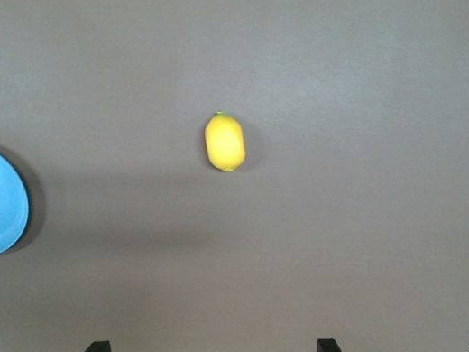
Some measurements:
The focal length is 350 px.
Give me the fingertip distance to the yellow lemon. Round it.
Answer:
Roughly 0.39m.
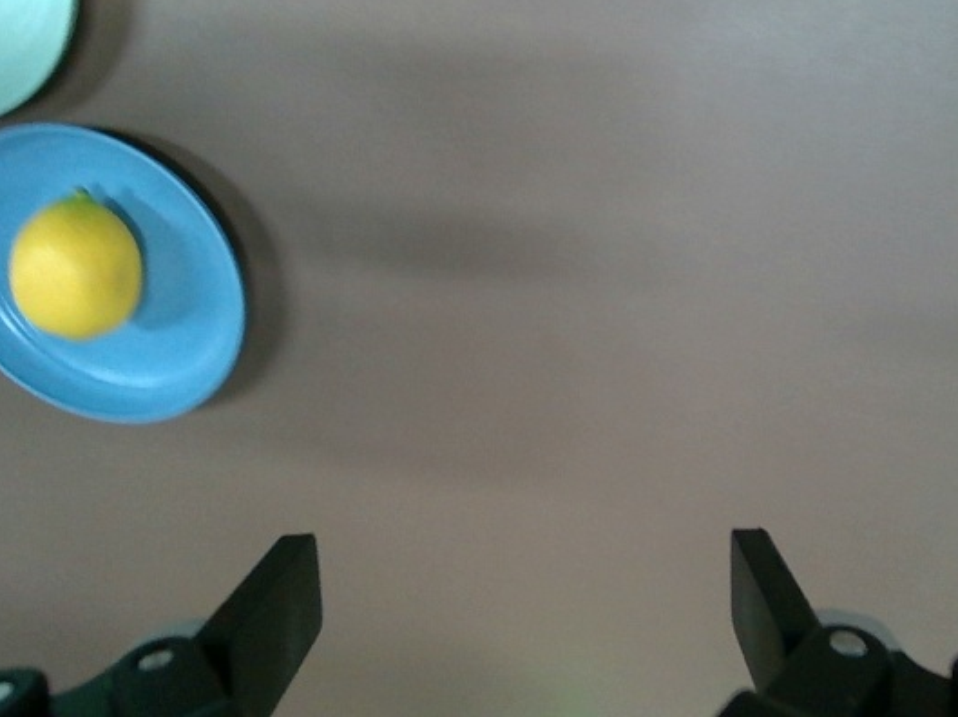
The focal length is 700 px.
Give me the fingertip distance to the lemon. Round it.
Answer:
Roughly 0.36m.
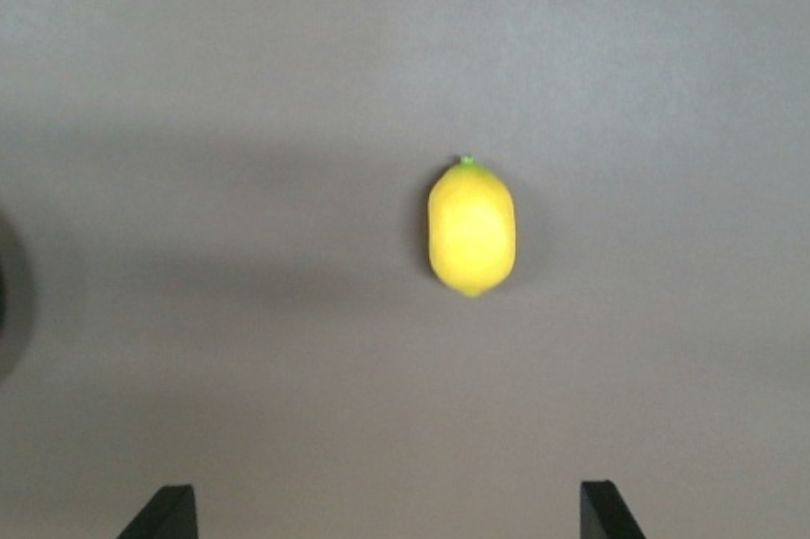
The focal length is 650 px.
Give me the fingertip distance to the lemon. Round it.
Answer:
Roughly 0.26m.
